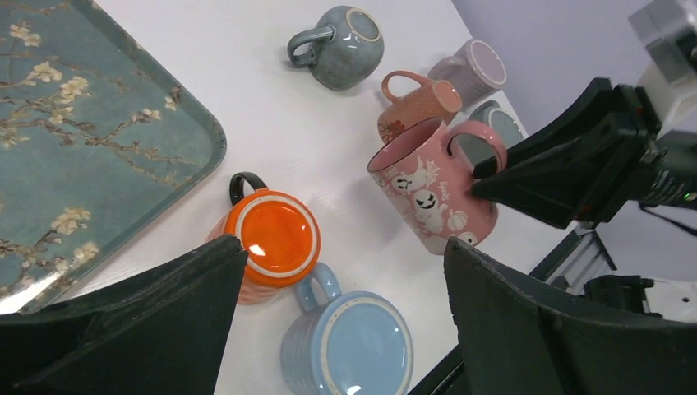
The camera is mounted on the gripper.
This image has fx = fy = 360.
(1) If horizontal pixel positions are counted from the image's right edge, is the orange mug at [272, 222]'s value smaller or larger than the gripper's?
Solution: Larger
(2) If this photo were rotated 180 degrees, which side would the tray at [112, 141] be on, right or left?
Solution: Right
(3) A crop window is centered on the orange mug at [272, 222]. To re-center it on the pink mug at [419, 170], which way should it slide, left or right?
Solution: Right
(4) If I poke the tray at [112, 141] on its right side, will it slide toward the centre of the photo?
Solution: No
